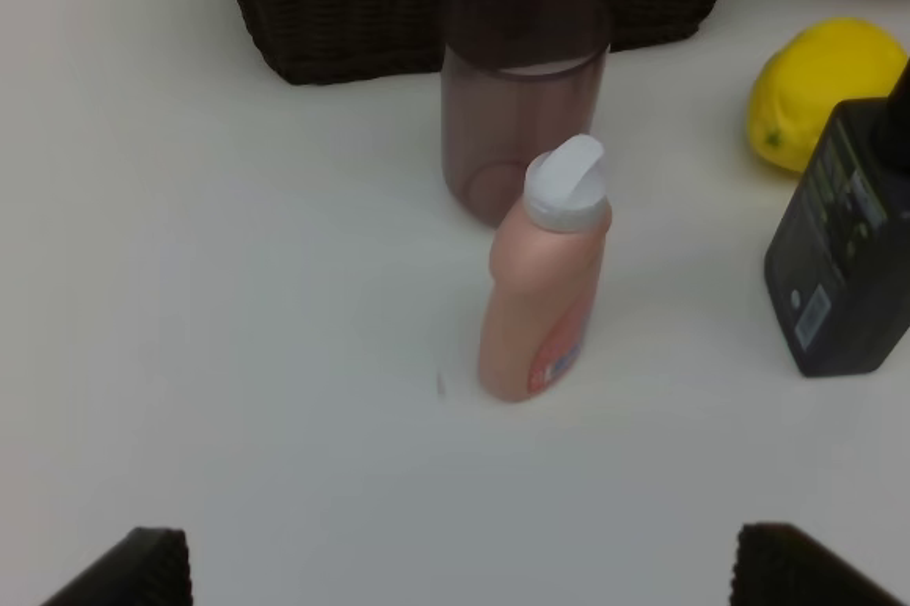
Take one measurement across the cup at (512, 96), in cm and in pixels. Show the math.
True size ~ 5.7 cm
Edge pixels: (442, 93), (596, 100)
Size in the image = sqrt((596 - 442)**2 + (100 - 93)**2) = 154 px
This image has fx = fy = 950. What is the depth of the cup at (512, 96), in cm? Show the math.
Distance = focal length * true size / size in the image = 950 * 5.7 / 154 = 35.2 cm
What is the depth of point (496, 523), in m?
0.328
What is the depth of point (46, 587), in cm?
31.1
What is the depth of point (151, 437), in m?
0.343
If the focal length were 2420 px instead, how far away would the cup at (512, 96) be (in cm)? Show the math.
Distance = focal length * true size / size in the image = 2420 * 5.7 / 154 = 89.6 cm
